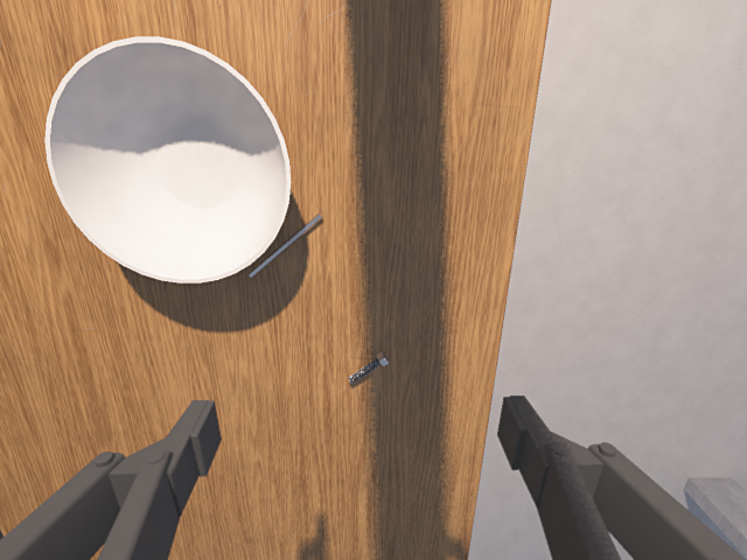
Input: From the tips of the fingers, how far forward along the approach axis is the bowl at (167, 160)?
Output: Estimated 21.2 cm.
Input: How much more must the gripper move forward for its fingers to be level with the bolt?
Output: It's 19.7 cm.
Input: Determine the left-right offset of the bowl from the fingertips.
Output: That's 15.0 cm left.
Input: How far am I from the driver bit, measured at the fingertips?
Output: 21.7 cm in a straight line.
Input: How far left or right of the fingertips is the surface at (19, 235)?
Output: That's 28.5 cm left.
